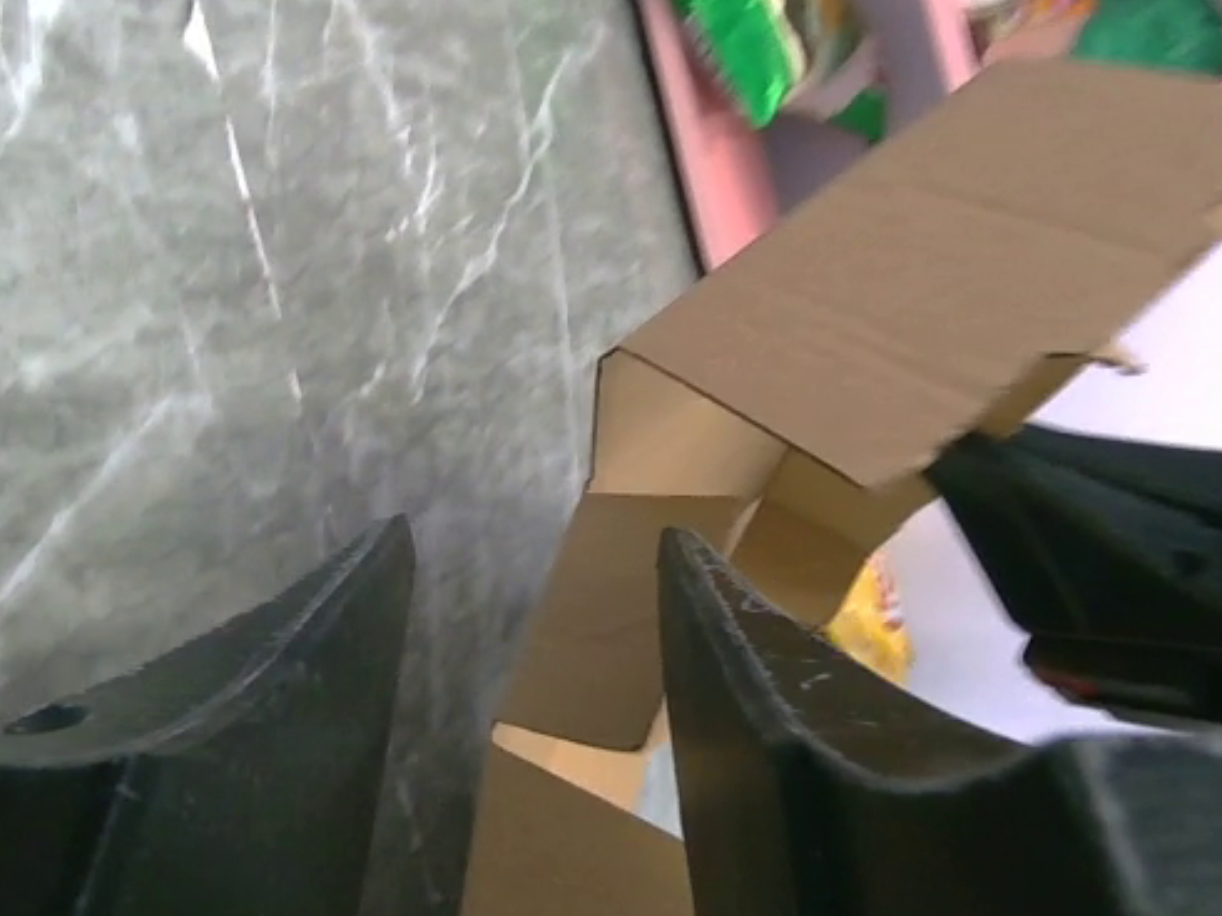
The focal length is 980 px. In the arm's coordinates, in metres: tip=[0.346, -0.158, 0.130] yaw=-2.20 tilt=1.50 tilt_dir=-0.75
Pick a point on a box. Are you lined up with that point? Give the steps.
Box: pixel (775, 416)
Where the gripper would land, going straight down: (54, 663)
Gap right in the image ≈ -0.011 m, after correcting for the viewing angle (in raw pixels, the point is right of the landing spot)
Gap up in the image ≈ 0.003 m
Image right, in the arm's axes = (cos(yaw), sin(yaw)) = (cos(-2.20), sin(-2.20)) = (-0.589, -0.808)
Image up, in the arm's axes = (-sin(yaw), cos(yaw)) = (0.808, -0.589)
Move = gap right × image right + gap up × image up = -0.011 × (-0.589, -0.808) + 0.003 × (0.808, -0.589) = (0.009, 0.007) m
Target = tip + move = (0.346, -0.158) + (0.009, 0.007) = (0.355, -0.151) m
Length of the move = √(0.009² + 0.007²) = 0.011 m
Lined up (within 0.02 m)? 0.011 < 0.02, so yes
